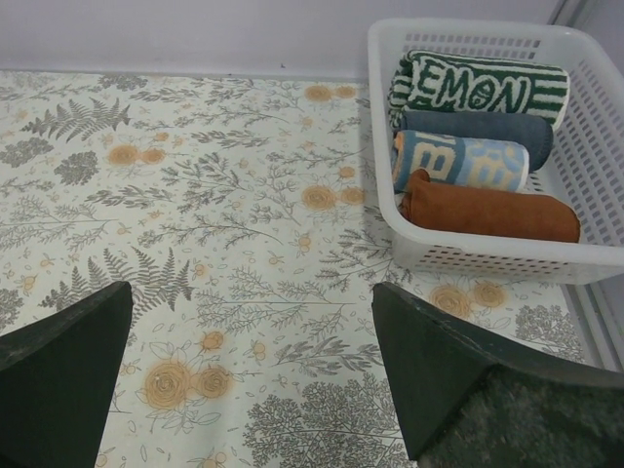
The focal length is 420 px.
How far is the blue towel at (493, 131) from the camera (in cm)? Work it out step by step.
Physical span ≈ 13.2 cm
Endpoints: (432, 111), (551, 150)
Apparent span = √((551 - 432)² + (150 - 111)²) = 125 px
Distance = focal length × physical span / apparent span = 420 × 13.2 / 125 = 44.4 cm
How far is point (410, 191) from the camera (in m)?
0.398
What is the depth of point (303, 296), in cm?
42.2
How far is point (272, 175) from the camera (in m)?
0.522
